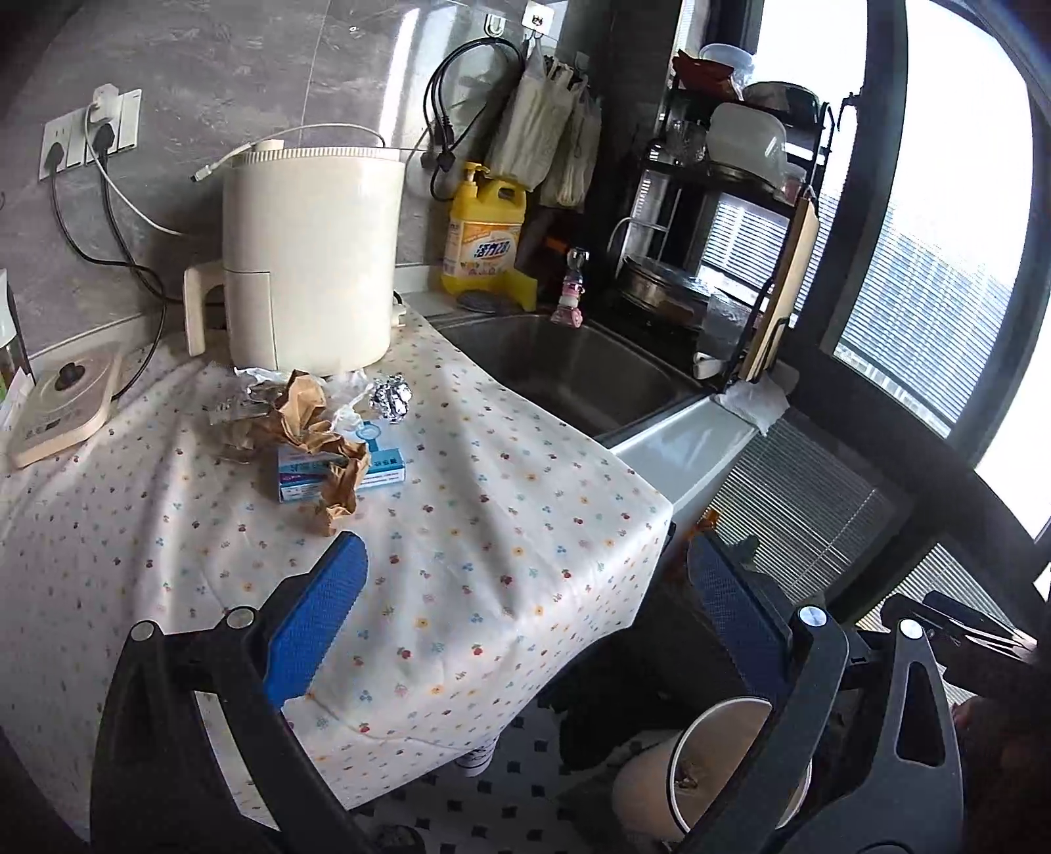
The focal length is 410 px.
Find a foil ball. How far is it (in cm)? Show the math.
Position in the image: (392, 397)
Edges: (384, 380), (399, 421)
Size in pixels = sqrt((399 - 384)^2 + (421 - 380)^2) = 44 px
Physical size ≈ 4.3 cm
Depth = focal length * physical size / size in pixels = 410 * 4.3 / 44 = 40.1 cm
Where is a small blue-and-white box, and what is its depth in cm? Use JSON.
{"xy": [383, 469], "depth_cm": 30.5}
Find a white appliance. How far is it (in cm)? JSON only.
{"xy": [309, 263], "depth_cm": 32.9}
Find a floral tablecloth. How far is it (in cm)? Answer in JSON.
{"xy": [460, 525], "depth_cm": 30.1}
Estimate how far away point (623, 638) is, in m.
1.06
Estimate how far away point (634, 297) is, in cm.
67.4
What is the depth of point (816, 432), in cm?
67.5
